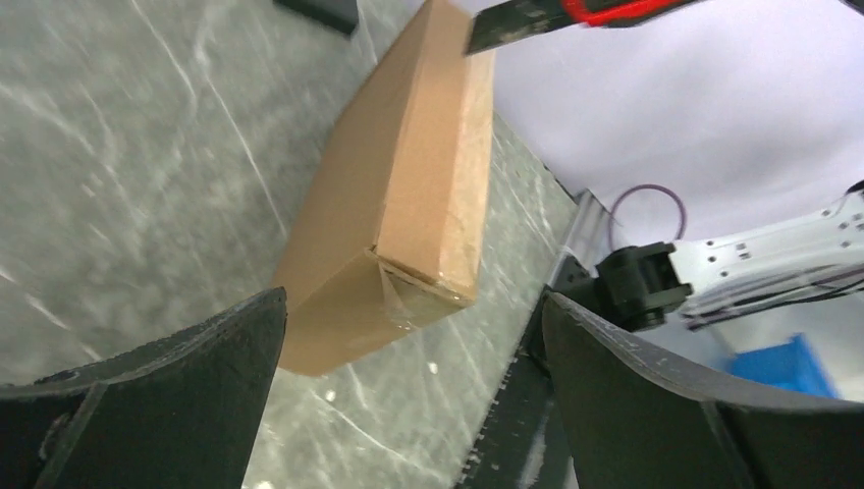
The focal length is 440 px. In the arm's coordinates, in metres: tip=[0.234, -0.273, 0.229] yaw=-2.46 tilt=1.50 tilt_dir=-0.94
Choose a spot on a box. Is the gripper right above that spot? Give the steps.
Box: at (379, 265)
Going straight down, the gripper lands at: (229, 416)
Error right in the picture ≈ 0.008 m
Error up in the picture ≈ 0.036 m
Picture right, in the arm's axes = (cos(yaw), sin(yaw)) = (cos(-2.46), sin(-2.46)) = (-0.777, -0.630)
Picture up, in the arm's axes = (-sin(yaw), cos(yaw)) = (0.630, -0.777)
Move = error right × picture right + error up × picture up = 0.008 × (-0.777, -0.630) + 0.036 × (0.630, -0.777) = (0.016, -0.033) m
Target = tip + move = (0.234, -0.273) + (0.016, -0.033) = (0.250, -0.306) m
Length of the move = √(0.016² + (-0.033)²) = 0.037 m
Lined up (within 0.02 m)? 0.037 ≥ 0.02, so no
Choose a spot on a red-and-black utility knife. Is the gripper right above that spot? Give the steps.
Red-and-black utility knife: at (520, 19)
Going straight down, the gripper lands at: (229, 416)
Error right in the picture ≈ 0.014 m
Error up in the picture ≈ 0.114 m
Picture right, in the arm's axes = (cos(yaw), sin(yaw)) = (cos(-2.46), sin(-2.46)) = (-0.777, -0.630)
Picture up, in the arm's axes = (-sin(yaw), cos(yaw)) = (0.630, -0.777)
Move = error right × picture right + error up × picture up = 0.014 × (-0.777, -0.630) + 0.114 × (0.630, -0.777) = (0.061, -0.097) m
Target = tip + move = (0.234, -0.273) + (0.061, -0.097) = (0.295, -0.370) m
Length of the move = √(0.061² + (-0.097)²) = 0.115 m
Lined up (within 0.02 m)? 0.115 ≥ 0.02, so no
